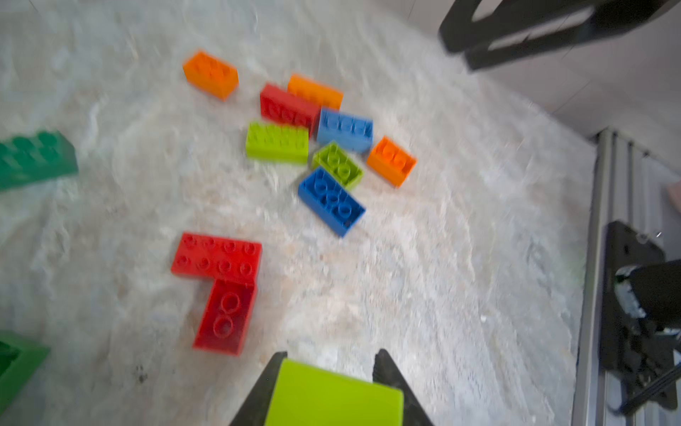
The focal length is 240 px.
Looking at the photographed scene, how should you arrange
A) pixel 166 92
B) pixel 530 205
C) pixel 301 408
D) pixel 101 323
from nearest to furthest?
pixel 301 408 < pixel 101 323 < pixel 166 92 < pixel 530 205

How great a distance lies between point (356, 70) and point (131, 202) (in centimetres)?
31.0

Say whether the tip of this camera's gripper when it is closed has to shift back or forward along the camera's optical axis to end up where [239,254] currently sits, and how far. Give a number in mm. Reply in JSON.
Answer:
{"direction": "forward", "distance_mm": 93}

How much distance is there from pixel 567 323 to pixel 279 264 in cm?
30.6

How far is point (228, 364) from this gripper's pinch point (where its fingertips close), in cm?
12.0

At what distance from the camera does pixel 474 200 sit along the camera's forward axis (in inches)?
11.30

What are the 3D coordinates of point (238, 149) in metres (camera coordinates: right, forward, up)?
(-0.097, 0.248, 0.071)

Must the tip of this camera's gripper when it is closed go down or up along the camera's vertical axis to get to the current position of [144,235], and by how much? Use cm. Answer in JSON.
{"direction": "up", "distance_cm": 4.1}

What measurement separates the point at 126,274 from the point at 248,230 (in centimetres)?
9.4

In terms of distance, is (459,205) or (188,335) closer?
(188,335)

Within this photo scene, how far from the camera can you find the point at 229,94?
0.27 metres

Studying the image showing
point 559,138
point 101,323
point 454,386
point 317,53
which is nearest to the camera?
point 101,323

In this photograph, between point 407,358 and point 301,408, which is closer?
point 301,408

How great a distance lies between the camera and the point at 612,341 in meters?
0.24

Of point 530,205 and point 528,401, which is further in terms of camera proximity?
point 530,205

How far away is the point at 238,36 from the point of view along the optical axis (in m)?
0.32

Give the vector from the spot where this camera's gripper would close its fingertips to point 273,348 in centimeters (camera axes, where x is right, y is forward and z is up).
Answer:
(-4.5, 9.0, -4.1)

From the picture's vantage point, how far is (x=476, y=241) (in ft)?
0.86

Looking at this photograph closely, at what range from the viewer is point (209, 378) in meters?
0.17

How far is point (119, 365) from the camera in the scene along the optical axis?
0.16 meters

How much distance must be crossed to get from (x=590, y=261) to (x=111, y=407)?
1.581ft

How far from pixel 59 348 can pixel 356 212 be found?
235mm

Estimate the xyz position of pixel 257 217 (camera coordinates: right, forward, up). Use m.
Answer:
(-0.069, 0.224, 0.005)

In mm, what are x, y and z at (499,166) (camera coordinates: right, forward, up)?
(228, 321, 71)

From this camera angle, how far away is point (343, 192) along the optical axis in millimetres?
230

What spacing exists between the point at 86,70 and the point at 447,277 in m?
0.42

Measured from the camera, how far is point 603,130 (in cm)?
41.7
